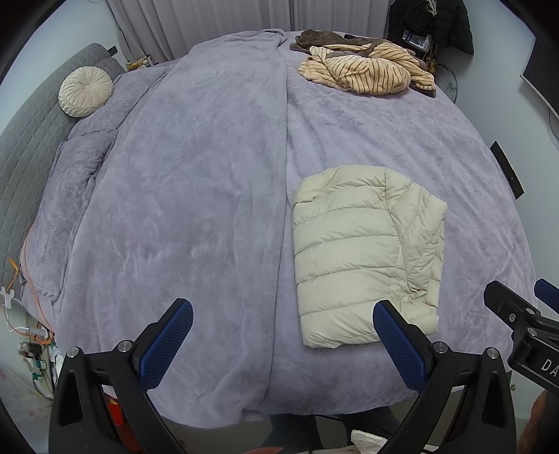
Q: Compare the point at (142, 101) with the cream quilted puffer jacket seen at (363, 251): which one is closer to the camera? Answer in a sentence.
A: Out of the point at (142, 101) and the cream quilted puffer jacket seen at (363, 251), closest to the camera is the cream quilted puffer jacket seen at (363, 251).
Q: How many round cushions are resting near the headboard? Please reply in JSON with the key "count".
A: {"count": 1}
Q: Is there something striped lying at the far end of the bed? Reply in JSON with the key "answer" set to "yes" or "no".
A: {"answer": "yes"}
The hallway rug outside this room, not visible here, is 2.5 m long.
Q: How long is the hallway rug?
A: 2.5 m
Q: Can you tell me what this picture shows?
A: A view from above of a bed with a greyish-purple cover, a folded cream quilted garment lying on it, a round cushion by the headboard, and black and blue gripper parts at the lower edges.
